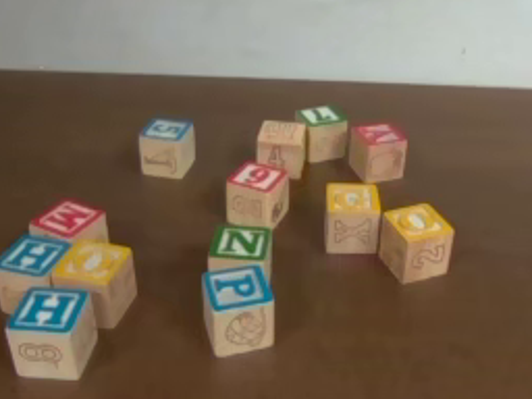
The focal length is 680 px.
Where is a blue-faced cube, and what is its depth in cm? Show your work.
Position in the image: (48, 327)
Endpoints: (7, 334), (96, 334)
Size in pixels = 96 - 7 = 89 px
True size ≈ 4.0 cm
Depth = focal length × true size / size in pixels = 680 × 4.0 / 89 = 30.6 cm
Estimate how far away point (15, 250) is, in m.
0.345
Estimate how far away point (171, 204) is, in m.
0.442
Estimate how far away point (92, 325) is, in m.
0.324
